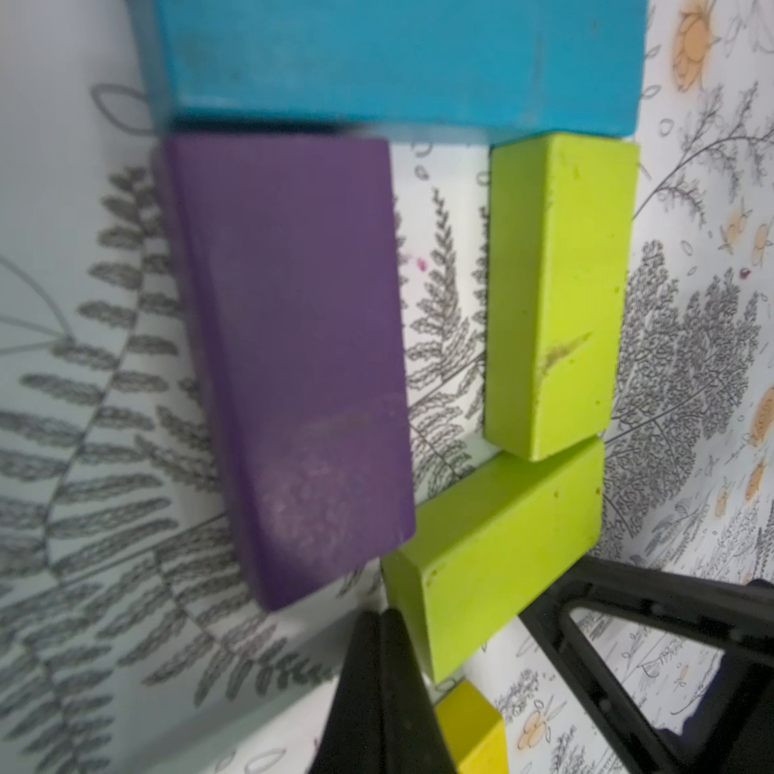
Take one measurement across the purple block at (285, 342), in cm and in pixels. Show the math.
Actual span: about 5.9 cm
Edges: (269, 134), (306, 595)
Span in pixels = sqrt((306 - 269)^2 + (595 - 134)^2) = 462 px
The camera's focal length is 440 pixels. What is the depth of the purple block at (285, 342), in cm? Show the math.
Distance from the camera = focal length * actual span / span in pixels = 440 * 5.9 / 462 = 5.6 cm
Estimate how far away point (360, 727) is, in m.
0.065
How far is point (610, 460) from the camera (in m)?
0.142
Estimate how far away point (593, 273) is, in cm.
9.0
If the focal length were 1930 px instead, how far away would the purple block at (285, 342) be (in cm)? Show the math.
Distance from the camera = focal length * actual span / span in pixels = 1930 * 5.9 / 462 = 24.6 cm
